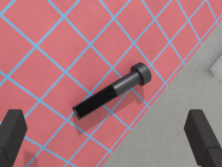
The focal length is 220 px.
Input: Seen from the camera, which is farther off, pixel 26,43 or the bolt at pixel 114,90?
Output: the bolt at pixel 114,90
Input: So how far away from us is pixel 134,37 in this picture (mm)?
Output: 180 mm
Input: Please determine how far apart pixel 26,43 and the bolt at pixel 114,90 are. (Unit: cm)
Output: 7.1 cm
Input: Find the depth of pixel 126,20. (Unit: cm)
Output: 17.3 cm
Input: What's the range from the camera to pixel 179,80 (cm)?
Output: 135.4 cm
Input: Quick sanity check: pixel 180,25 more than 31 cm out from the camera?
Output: no
